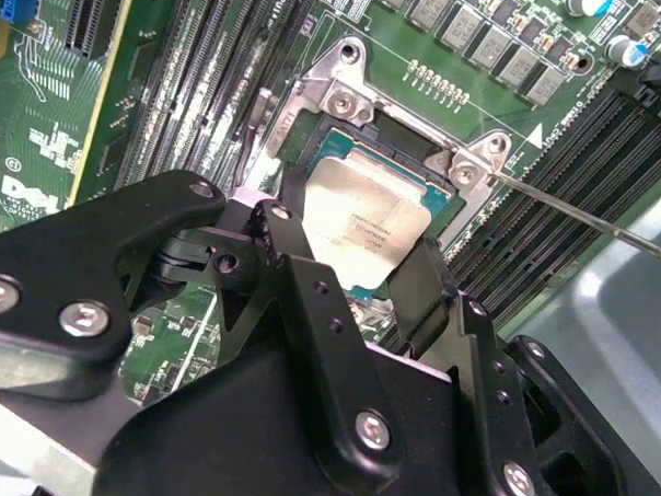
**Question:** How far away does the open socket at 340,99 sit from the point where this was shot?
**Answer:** The camera sees the open socket at 340,99 at a depth of 12.9 cm.

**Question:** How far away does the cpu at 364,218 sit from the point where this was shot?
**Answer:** The camera sees the cpu at 364,218 at a depth of 14.3 cm.

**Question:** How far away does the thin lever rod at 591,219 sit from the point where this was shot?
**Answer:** The camera sees the thin lever rod at 591,219 at a depth of 10.5 cm.

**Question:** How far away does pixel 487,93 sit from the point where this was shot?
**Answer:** The camera sees pixel 487,93 at a depth of 13.4 cm.

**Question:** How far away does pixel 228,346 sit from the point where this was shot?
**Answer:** The camera sees pixel 228,346 at a depth of 10.1 cm.

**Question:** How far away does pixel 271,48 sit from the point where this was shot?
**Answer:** The camera sees pixel 271,48 at a depth of 12.7 cm.

